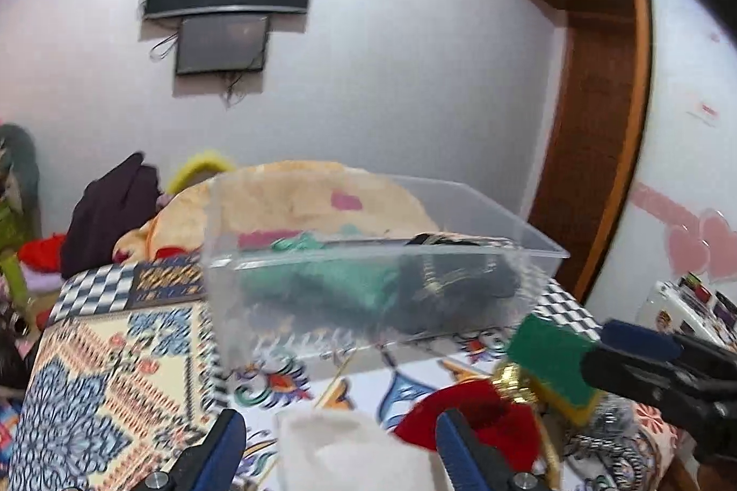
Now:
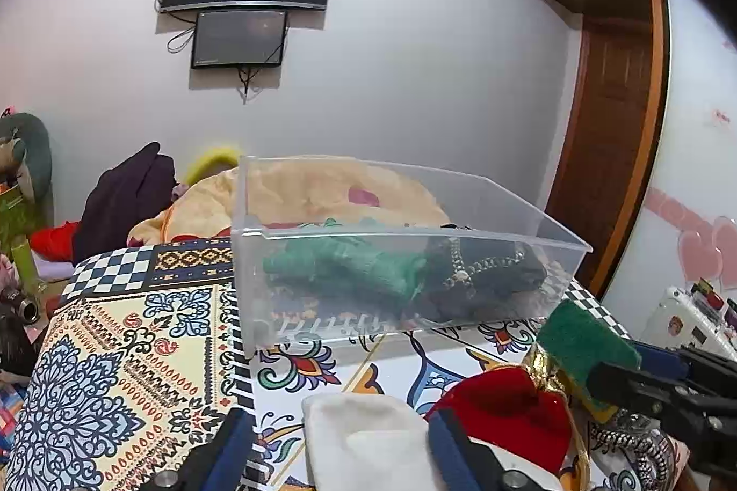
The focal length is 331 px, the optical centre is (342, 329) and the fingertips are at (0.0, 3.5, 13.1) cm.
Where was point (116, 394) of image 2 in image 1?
[105, 413]
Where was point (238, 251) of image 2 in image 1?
[212, 275]
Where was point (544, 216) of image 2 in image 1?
[521, 222]
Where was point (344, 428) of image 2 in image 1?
[314, 442]
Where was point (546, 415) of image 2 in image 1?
[515, 426]
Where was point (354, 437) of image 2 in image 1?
[323, 451]
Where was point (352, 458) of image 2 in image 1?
[321, 472]
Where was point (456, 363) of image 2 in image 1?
[427, 375]
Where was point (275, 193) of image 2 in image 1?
[258, 202]
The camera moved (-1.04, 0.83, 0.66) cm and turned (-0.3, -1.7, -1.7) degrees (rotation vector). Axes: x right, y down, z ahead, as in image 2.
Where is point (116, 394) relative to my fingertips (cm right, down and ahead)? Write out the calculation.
Match in image 1: (105, 413)
Lens distortion: too large to triangulate
Estimated depth: about 15.0 cm
Right of the camera: about -12.5 cm
Down from the camera: about 3.6 cm
Offset = (right, down, depth) - fingertips = (-12.5, 3.6, 15.0) - (0.0, 3.5, 13.1) = (-12.5, 0.1, 1.9) cm
Between the fingers? no
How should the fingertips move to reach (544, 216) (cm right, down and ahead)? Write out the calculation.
Match in image 1: (521, 222)
Lens distortion: too large to triangulate
Estimated depth: about 24.3 cm
Right of the camera: about 18.1 cm
Down from the camera: about -10.1 cm
Offset = (right, down, depth) - fingertips = (18.1, -10.1, 24.3) - (0.0, 3.5, 13.1) = (18.1, -13.6, 11.2) cm
Between the fingers? no
